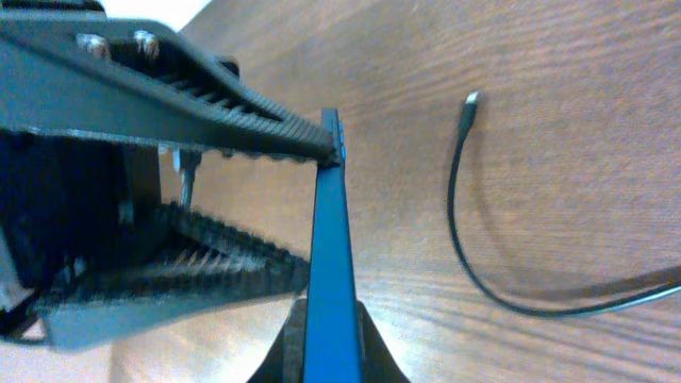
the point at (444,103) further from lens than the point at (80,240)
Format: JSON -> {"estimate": true}
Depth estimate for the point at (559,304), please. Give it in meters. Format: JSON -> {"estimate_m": 0.196}
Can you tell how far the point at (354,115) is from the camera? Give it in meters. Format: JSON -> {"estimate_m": 0.315}
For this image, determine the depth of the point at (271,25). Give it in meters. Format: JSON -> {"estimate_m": 0.423}
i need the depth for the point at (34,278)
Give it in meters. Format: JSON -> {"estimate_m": 0.103}
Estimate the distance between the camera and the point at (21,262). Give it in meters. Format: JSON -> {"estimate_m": 0.097}
